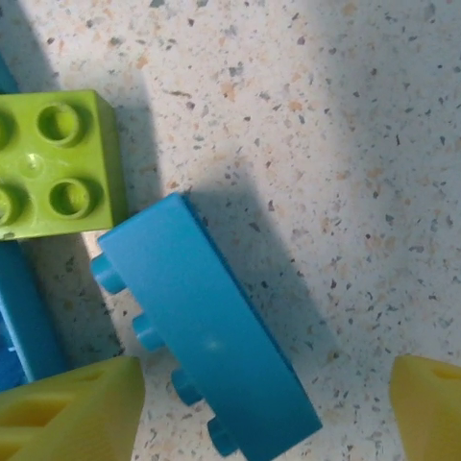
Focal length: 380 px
Input: Approaching the blue brick @ [160, 254]: gripper down or up in the image?
1) down 2) up
Output: 2
Input: In the photo, is the blue lego @ [5, 348] right or left of the blue brick @ [160, 254]?
1) right 2) left
Output: 2
Input: Tell me whether the blue brick @ [160, 254] needs to go down or up in the image to reach the blue lego @ [5, 348].
1) down 2) up
Output: 1
